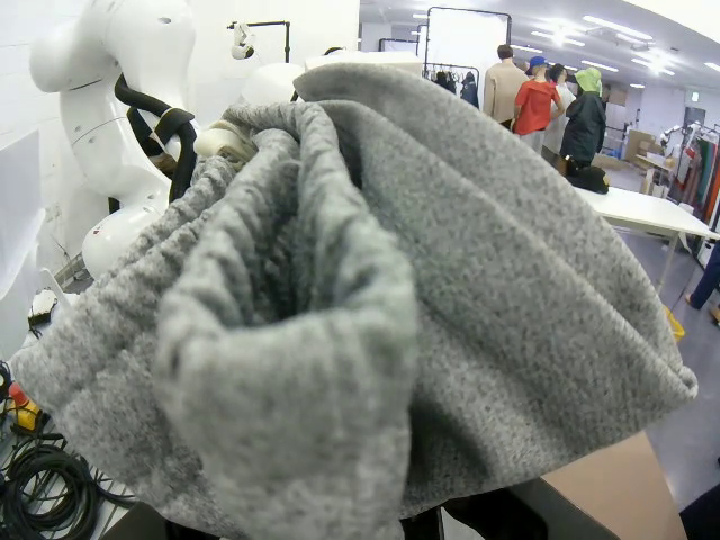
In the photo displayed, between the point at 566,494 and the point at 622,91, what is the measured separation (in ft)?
19.713

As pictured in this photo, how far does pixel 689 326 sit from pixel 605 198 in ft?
4.629

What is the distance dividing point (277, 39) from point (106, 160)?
6.730ft

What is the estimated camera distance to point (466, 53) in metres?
3.750

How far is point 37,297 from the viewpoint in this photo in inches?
31.96

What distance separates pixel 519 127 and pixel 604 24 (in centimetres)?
233.4

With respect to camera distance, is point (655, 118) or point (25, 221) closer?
point (25, 221)

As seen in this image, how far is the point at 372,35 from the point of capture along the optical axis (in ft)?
15.354

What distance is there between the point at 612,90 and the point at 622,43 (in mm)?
730

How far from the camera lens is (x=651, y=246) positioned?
11.043 ft

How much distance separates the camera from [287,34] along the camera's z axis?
7.067 feet

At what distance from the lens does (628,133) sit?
4.564 meters

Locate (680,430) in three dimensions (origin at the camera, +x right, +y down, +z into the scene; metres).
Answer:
(1.562, 0.734, 1.459)

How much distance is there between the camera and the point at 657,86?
13.629ft

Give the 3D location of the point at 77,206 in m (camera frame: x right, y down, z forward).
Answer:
(-2.192, -0.570, 2.593)

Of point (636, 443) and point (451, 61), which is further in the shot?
point (451, 61)

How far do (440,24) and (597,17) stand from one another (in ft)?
6.682

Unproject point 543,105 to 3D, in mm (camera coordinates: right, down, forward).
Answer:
(1687, -1611, 3265)

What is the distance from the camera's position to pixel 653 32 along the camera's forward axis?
3.313 m

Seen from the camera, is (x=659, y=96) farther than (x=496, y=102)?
Yes

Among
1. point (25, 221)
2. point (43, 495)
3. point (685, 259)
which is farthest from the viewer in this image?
point (685, 259)

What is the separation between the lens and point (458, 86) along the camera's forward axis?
3653 mm

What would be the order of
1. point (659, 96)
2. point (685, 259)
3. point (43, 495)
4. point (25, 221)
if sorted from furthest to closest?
point (659, 96), point (685, 259), point (25, 221), point (43, 495)
